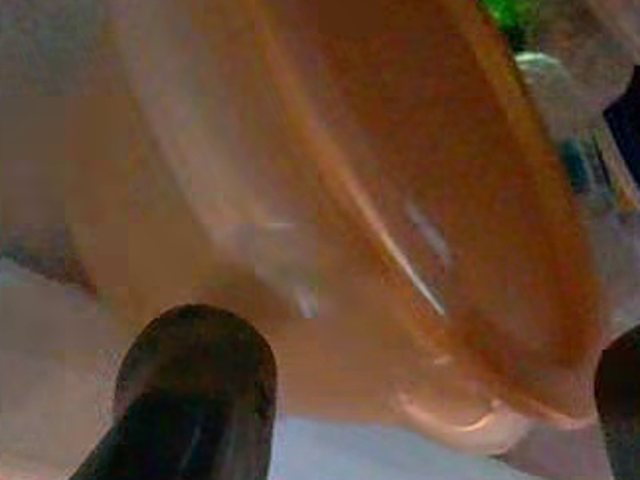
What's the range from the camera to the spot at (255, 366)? The camera is 8.9 cm from the spot at (255, 366).
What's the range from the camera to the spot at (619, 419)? The camera is 9.4 cm from the spot at (619, 419).
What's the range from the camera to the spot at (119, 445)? The camera is 7.3 cm from the spot at (119, 445).
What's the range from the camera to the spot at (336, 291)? The camera is 10.4 cm from the spot at (336, 291).
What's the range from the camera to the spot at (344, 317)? The camera is 10.5 cm from the spot at (344, 317).
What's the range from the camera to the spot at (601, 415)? The camera is 9.9 cm from the spot at (601, 415).
